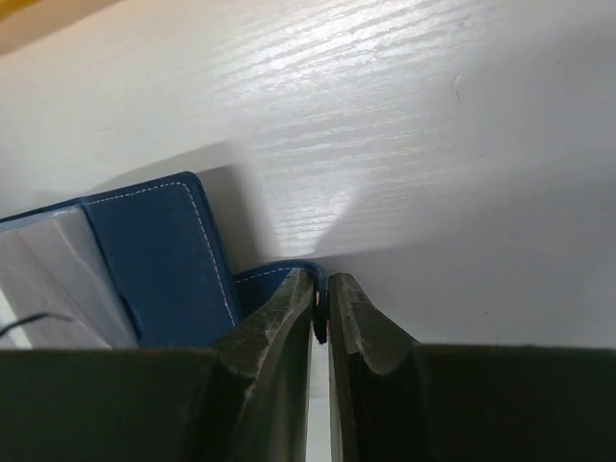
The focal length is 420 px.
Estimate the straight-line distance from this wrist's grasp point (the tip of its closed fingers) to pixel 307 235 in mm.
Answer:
19

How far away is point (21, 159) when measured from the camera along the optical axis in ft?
0.639

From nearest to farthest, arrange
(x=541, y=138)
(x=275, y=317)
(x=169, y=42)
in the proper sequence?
(x=275, y=317) → (x=541, y=138) → (x=169, y=42)

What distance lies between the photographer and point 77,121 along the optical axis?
17.6 centimetres

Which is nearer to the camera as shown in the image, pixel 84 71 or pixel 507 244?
pixel 507 244

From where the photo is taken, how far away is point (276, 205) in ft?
0.516

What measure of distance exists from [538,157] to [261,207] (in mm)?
96

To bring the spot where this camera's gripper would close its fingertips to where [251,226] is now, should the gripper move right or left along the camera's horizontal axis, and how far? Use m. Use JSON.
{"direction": "left", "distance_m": 0.027}

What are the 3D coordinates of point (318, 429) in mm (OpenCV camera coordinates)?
(5, 92, 191)

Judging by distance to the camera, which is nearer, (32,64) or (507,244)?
(507,244)

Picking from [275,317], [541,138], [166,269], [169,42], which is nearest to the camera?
[275,317]

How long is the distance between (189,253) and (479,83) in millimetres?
118

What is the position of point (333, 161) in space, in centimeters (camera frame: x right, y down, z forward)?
(0.9, -2.4, 14.4)

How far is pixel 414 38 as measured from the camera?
0.399 ft

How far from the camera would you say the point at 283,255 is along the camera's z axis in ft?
0.539

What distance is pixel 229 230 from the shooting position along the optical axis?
6.65 inches

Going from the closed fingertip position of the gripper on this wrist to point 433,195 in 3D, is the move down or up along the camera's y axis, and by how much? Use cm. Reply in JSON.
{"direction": "up", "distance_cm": 2.9}

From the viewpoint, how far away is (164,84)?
0.156 metres

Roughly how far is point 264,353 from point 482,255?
0.093m

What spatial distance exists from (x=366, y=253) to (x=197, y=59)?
0.092 meters

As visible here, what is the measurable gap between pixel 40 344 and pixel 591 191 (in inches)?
8.18

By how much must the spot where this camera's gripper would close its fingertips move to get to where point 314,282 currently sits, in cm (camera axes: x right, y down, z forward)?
(-0.2, 0.1, 0.2)

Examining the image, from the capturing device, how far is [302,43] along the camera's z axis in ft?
0.438

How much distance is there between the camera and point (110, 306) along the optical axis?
0.604 ft

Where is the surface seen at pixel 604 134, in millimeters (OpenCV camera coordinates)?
(84, -28, 113)

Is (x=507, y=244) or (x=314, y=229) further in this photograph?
(x=314, y=229)

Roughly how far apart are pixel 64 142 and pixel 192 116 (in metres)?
0.067
